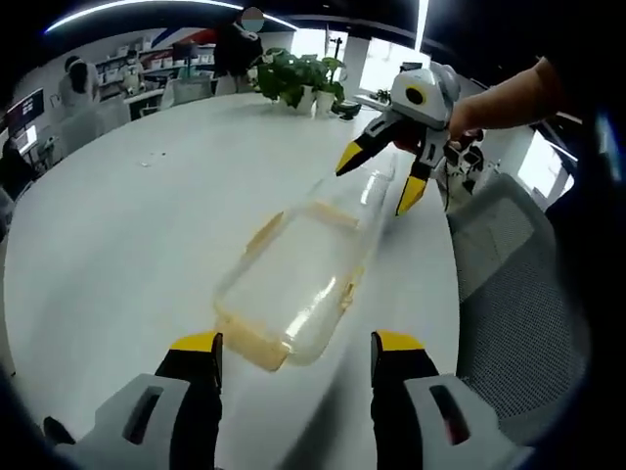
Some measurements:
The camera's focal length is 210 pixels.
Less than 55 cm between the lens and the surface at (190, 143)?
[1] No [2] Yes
[2] Yes
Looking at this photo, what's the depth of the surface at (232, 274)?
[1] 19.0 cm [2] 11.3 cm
[1] 19.0 cm
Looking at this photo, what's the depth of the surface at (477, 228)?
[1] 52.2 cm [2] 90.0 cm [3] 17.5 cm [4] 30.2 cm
[4] 30.2 cm
